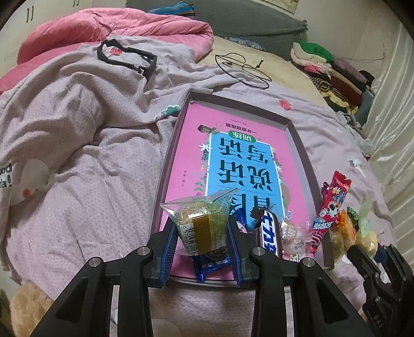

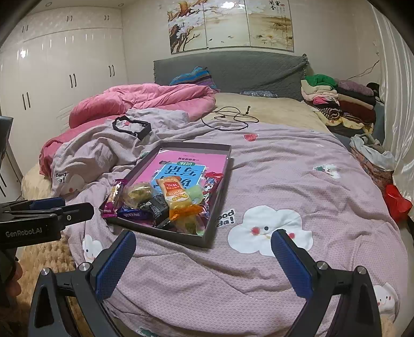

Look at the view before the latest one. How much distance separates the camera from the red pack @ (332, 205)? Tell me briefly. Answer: I'd say 0.17 m.
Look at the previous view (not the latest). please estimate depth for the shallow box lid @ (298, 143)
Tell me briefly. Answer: Around 0.29 m.
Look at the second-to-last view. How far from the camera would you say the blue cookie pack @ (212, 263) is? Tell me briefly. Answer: That's 0.13 m.
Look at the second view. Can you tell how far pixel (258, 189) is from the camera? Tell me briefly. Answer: Approximately 0.34 m.
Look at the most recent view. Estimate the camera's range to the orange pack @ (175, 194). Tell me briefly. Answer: About 0.25 m.
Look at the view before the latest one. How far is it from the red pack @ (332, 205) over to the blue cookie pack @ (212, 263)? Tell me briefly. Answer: 0.17 m
